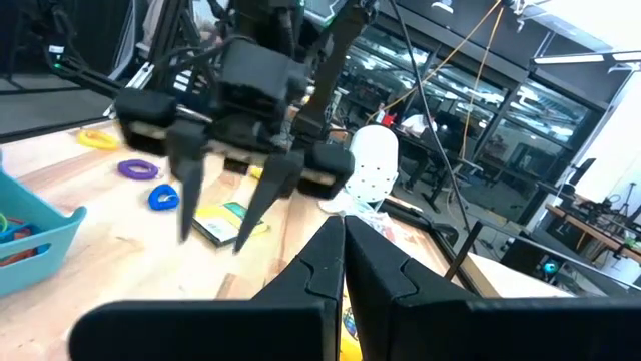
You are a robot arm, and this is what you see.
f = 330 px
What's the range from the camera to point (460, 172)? Somewhere near 426.1 centimeters.
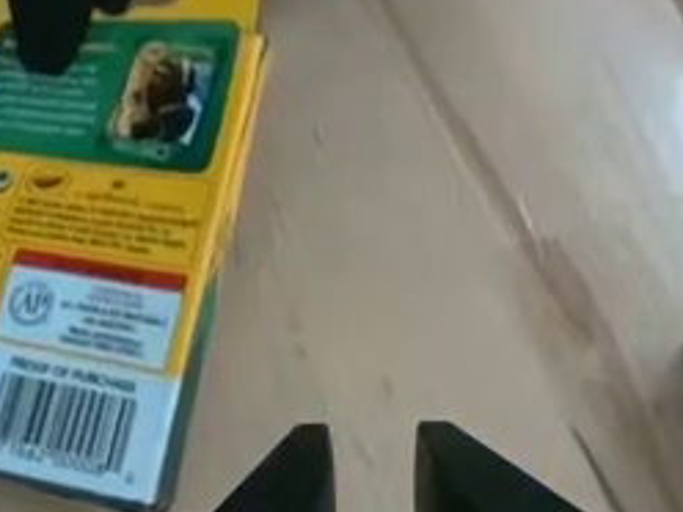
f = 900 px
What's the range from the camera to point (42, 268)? Somewhere near 17.9 centimeters.
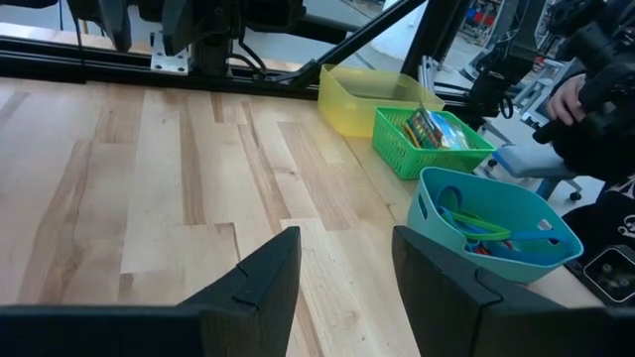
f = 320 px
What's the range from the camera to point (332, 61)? Somewhere near 53.1 centimeters.
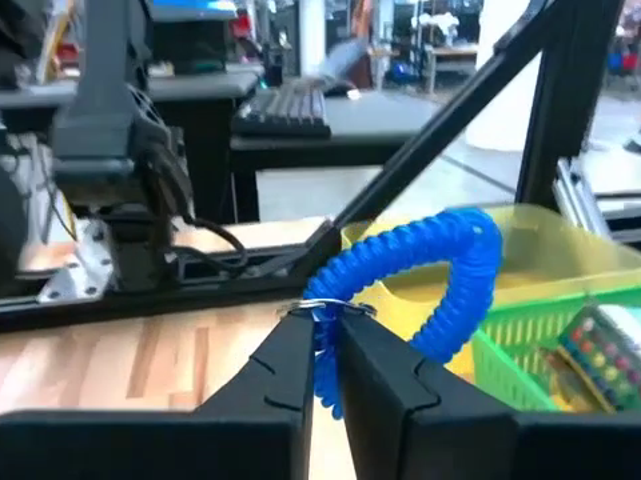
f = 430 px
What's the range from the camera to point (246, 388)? Somewhere near 6.3 centimeters.
